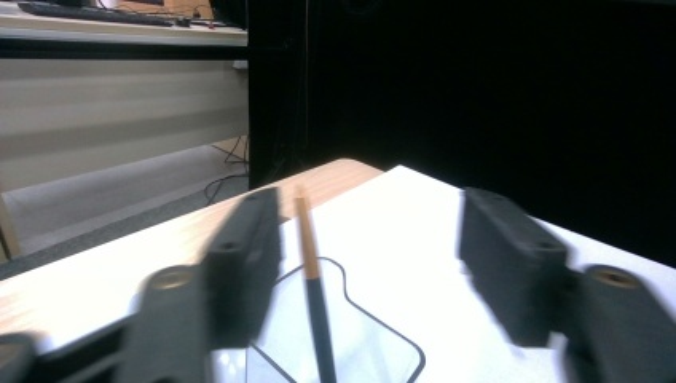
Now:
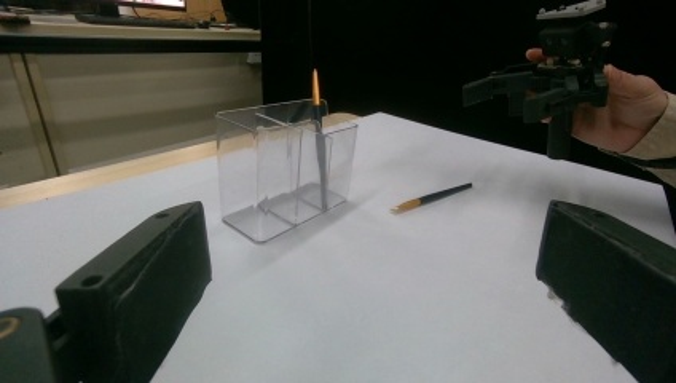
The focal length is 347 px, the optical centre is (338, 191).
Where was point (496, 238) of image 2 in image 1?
out of view
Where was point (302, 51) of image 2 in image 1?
[296, 60]
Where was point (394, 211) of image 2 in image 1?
out of view
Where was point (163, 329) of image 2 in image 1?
on the gripper
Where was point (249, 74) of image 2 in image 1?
[235, 79]
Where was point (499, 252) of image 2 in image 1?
out of view
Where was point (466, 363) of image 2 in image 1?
out of view
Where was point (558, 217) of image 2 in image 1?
on the gripper
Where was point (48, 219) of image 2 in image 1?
out of view
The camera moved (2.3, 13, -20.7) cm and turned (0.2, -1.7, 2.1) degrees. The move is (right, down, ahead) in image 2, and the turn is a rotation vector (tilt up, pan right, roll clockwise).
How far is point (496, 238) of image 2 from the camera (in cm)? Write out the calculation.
Same point in image 1: out of view, so can't triangulate
Estimated depth: about 34.3 cm
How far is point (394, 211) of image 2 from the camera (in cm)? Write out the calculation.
Same point in image 1: out of view, so can't triangulate
Estimated depth: about 36.9 cm
